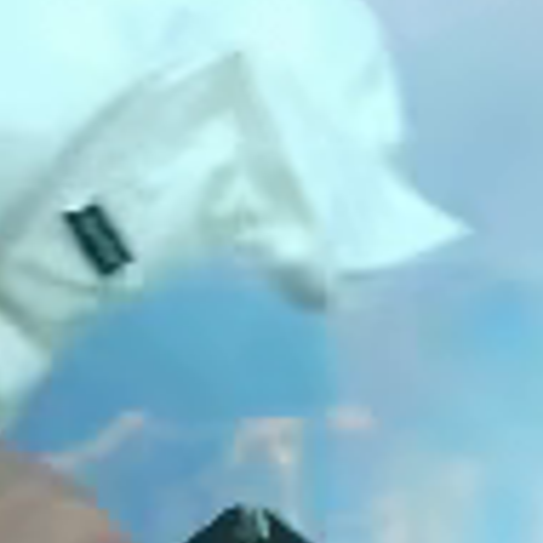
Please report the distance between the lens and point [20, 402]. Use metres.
0.652 metres.
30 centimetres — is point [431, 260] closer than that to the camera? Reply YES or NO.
NO.
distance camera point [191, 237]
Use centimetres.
69.6 centimetres.
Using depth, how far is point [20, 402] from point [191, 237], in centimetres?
12.6 centimetres.
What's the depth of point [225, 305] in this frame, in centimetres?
65.7 centimetres.
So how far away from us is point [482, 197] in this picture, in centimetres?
65.4 centimetres.
